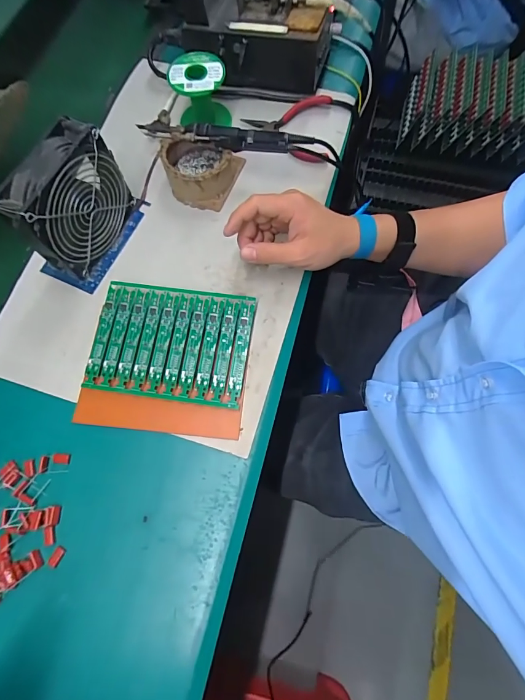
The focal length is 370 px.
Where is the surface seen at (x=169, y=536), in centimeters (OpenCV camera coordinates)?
(-8.7, 17.2, 35.3)

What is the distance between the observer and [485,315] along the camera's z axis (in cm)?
29.6

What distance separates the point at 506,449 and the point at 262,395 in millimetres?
211

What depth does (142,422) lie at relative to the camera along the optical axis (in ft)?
1.244

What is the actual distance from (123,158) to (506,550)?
0.618 m

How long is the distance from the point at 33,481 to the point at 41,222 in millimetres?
248

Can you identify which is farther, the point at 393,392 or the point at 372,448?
the point at 372,448

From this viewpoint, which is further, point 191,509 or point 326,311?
point 326,311

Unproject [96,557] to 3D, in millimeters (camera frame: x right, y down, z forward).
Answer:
(-154, 190, 351)

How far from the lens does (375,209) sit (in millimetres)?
762

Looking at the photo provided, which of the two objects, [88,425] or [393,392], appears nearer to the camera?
[88,425]

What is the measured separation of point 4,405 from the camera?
1.271 ft

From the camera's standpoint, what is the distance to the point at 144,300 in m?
0.404

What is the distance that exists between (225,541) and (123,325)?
9.39 inches

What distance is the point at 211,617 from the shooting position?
338 millimetres

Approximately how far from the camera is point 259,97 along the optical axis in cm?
49.5

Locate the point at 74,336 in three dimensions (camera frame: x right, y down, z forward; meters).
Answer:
(-0.212, -0.016, 0.414)

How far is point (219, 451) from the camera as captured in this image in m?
0.373

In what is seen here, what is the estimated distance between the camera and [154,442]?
1.241 ft

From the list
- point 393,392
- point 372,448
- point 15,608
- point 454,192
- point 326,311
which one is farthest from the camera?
point 454,192

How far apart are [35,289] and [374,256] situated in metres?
0.395

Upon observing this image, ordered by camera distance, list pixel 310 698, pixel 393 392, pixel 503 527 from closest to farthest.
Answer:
pixel 503 527 → pixel 393 392 → pixel 310 698

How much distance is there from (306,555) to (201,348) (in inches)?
32.70
